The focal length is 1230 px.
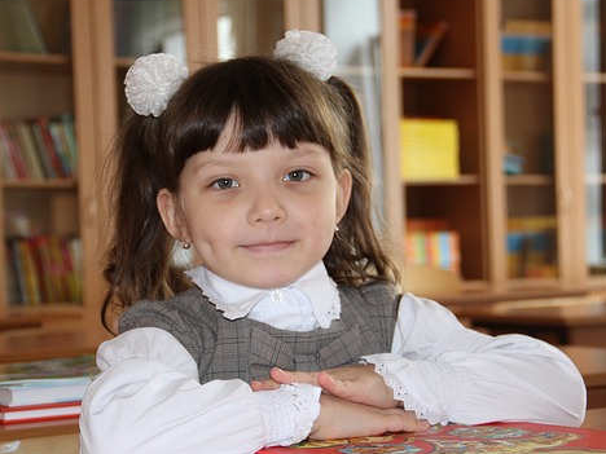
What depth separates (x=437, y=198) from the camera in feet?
18.2

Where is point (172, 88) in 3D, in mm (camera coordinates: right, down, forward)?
(-157, -167, 1485)

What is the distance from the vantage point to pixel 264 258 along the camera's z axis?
4.52 ft

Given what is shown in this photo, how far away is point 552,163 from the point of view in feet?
18.3

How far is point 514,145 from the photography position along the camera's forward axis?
18.1 feet

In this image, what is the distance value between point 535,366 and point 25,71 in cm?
334

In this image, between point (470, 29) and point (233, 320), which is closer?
point (233, 320)

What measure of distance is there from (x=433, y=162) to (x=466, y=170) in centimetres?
23

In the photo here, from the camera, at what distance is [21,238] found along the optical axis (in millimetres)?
4369

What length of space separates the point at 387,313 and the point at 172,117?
0.36m

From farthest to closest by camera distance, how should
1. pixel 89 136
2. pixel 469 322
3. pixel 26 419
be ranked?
pixel 89 136, pixel 469 322, pixel 26 419

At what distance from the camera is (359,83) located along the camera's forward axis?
5.09 metres

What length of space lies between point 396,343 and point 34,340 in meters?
1.43

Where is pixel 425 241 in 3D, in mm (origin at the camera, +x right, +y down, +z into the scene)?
(524, 61, 5307)

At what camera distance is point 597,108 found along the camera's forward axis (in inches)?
224

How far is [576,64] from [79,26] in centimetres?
234

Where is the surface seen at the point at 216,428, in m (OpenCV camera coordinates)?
(-0.08, 0.18, 1.10)

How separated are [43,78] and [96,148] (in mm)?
318

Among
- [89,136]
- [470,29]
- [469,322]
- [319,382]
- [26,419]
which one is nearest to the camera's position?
[319,382]

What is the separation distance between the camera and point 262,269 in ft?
4.52

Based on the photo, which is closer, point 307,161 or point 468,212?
point 307,161

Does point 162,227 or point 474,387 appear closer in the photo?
point 474,387

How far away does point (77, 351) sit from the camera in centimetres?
247
